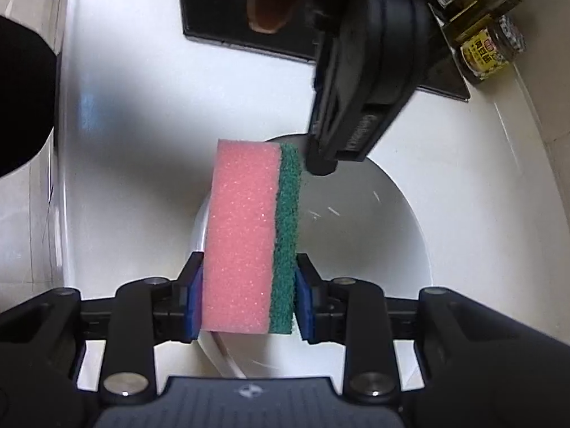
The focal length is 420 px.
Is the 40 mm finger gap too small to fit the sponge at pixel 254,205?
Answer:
no
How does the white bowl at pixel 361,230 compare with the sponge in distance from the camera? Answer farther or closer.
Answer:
farther
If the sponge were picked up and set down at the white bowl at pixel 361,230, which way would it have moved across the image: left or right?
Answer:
right
